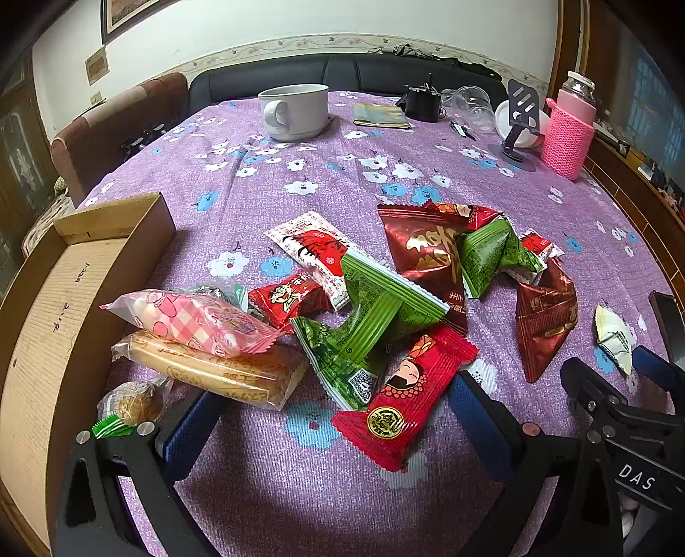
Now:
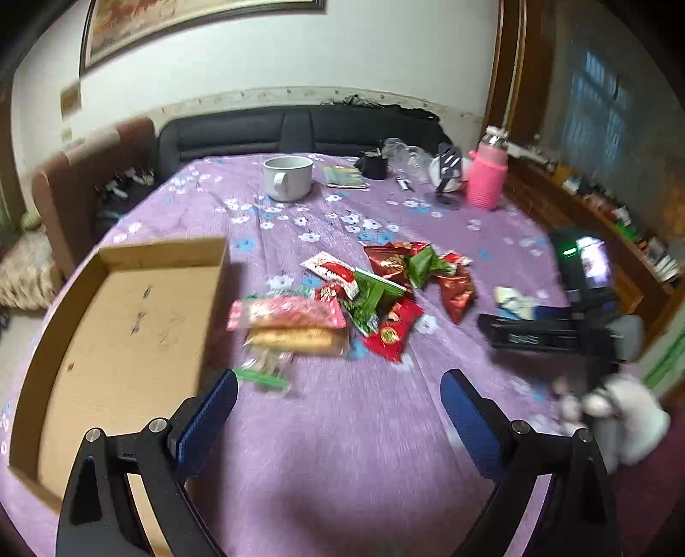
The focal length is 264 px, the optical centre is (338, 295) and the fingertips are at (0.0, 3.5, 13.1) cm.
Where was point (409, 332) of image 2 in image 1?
[437, 405]
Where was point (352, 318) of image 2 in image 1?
[315, 362]
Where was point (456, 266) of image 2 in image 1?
[545, 263]
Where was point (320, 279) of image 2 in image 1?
[292, 261]
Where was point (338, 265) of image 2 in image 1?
[328, 236]
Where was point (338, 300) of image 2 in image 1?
[295, 316]
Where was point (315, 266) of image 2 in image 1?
[285, 237]
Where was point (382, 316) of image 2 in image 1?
[388, 366]
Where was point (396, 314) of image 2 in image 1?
[415, 367]
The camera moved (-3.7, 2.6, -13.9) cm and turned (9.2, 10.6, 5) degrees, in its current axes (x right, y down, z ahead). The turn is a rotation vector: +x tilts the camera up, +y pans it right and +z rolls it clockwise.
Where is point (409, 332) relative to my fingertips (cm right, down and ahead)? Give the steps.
Match in image 1: (437, 405)
Lens distortion: large, but it mostly cancels out here
With the camera's turn undone = (437, 405) rotated by (-9.2, -10.6, -5) degrees = (401, 443)
Parallax in y = 443 − 332 = 111 px
Pixels from centre = 443 − 295 = 148 px
Depth = (focal length × move down − pixels from centre × move ahead) ÷ parallax = (264 × 2.6 − 148 × (-13.9)) ÷ 111 = (686.4 − (-2057.2)) ÷ 111 = 2743.6 ÷ 111 = 24.7 cm
Right of the camera ≈ 6.9 cm
Down from the camera ≈ 3.6 cm
From the fingertips = (right, down, depth) − fingertips = (6.9, 3.6, 24.7) − (0.0, 3.5, 13.1) = (6.9, 0.1, 11.6) cm
Would closing now pinch that exact spot? no
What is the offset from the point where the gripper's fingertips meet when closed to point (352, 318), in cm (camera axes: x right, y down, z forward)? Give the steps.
Match in image 1: (315, 362)
Lens distortion: small
With the camera's turn undone = (315, 362) rotated by (-9.2, -10.6, -5) degrees = (270, 417)
Parallax in y = 417 − 318 = 99 px
Pixels from centre = 417 − 295 = 122 px
Depth = (focal length × move down − pixels from centre × move ahead) ÷ parallax = (264 × 2.6 − 122 × (-13.9)) ÷ 99 = (686.4 − (-1695.8)) ÷ 99 = 2382.2 ÷ 99 = 24.1 cm
Right of the camera = (x − centre x) × depth ÷ focal length = (352 − 338) × 24.1 ÷ 264 = 1.3 cm
Down from the camera = (y − centre y) × depth ÷ focal length = (318 − 295) × 24.1 ÷ 264 = 2.1 cm
From the fingertips = (right, down, depth) − fingertips = (1.3, 2.1, 24.1) − (0.0, 3.5, 13.1) = (1.3, -1.4, 11.0) cm
Would closing now pinch that exact spot? no
